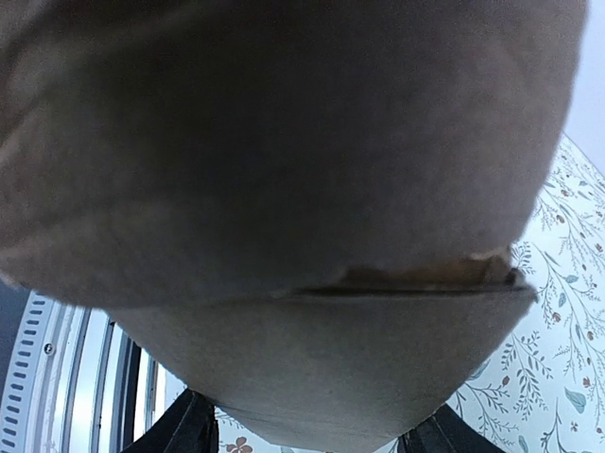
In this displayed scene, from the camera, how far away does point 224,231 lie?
0.130 feet

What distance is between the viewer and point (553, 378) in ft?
0.687

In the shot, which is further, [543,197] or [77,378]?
[543,197]

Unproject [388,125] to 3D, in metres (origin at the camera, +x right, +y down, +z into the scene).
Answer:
(0.009, -0.011, 0.034)

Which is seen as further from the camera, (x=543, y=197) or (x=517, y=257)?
(x=543, y=197)

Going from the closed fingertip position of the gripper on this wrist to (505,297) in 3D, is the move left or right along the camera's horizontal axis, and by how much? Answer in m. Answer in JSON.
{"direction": "right", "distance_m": 0.026}

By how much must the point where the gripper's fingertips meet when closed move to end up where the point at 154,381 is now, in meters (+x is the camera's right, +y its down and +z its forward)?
(-0.118, 0.070, 0.120)

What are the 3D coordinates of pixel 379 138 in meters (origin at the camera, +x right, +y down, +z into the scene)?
(0.009, -0.010, 0.035)

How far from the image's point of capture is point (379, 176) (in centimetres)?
3.7

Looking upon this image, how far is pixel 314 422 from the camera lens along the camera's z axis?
78mm

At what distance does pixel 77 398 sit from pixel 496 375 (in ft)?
1.146

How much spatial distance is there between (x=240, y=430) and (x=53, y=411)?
0.162 meters

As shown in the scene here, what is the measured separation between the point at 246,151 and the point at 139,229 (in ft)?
0.060

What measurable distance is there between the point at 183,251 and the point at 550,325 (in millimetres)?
347

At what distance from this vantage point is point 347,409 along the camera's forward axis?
0.066 metres

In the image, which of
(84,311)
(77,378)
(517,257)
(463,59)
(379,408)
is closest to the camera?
(463,59)

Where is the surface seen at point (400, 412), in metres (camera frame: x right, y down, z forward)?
(0.023, 0.044, 0.065)

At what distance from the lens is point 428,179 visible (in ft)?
0.119

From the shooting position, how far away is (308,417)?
75mm

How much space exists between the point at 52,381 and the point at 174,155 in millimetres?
292

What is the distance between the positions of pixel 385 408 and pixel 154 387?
217 millimetres

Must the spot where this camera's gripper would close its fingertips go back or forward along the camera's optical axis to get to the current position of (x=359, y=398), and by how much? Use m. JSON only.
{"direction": "back", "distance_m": 0.033}

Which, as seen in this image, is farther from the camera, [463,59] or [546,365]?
[546,365]

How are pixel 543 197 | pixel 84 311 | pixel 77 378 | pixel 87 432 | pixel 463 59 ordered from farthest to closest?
pixel 543 197, pixel 84 311, pixel 77 378, pixel 87 432, pixel 463 59

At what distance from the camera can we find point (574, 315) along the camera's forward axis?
0.820 ft

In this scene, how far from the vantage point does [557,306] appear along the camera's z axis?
0.851ft

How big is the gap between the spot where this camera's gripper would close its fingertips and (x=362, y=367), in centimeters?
5.2
